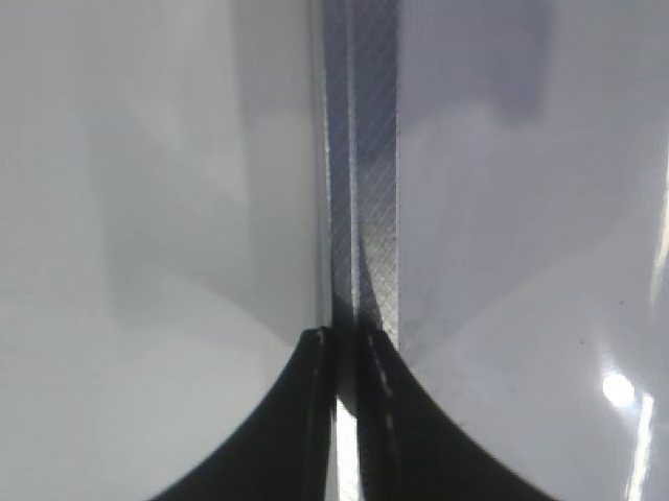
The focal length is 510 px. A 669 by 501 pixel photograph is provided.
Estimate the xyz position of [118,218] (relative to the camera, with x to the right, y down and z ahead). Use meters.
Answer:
(-0.050, -0.003, 0.120)

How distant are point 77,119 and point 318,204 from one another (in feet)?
0.185

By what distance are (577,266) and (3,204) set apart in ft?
0.465

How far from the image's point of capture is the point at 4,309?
0.122 metres

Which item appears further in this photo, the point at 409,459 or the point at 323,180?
the point at 323,180

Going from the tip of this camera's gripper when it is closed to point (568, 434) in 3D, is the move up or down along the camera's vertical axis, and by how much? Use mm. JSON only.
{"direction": "down", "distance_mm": 27}

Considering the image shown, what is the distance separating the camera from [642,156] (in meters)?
0.134

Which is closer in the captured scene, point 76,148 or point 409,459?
point 409,459

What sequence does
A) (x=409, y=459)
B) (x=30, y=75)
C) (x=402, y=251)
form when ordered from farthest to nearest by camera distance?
(x=402, y=251)
(x=30, y=75)
(x=409, y=459)

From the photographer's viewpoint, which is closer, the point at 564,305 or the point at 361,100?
the point at 361,100

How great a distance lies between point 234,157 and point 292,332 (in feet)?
0.158

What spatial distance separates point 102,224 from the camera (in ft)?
0.395

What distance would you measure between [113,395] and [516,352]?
10.8 cm

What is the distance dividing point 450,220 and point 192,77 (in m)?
0.070

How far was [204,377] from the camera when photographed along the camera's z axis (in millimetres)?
135

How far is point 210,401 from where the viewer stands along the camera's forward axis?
13.7 centimetres

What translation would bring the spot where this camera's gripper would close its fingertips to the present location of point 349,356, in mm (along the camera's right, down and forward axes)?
(1, -1, 8)

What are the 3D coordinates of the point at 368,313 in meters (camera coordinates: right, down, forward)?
(0.008, 0.020, 0.129)

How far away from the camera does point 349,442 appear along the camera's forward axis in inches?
5.20

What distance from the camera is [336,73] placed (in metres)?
0.118

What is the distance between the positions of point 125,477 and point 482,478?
0.367 ft

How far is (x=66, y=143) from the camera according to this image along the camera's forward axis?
0.374 ft

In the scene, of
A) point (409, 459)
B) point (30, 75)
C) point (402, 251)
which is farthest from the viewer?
point (402, 251)

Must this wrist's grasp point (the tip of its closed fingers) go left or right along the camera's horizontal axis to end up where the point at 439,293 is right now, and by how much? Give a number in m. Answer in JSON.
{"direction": "right", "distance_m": 0.025}

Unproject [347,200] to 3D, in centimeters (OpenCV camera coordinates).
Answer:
(0.3, -0.8, 12.4)

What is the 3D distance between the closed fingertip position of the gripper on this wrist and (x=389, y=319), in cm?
1.8

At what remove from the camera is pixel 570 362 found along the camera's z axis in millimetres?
146
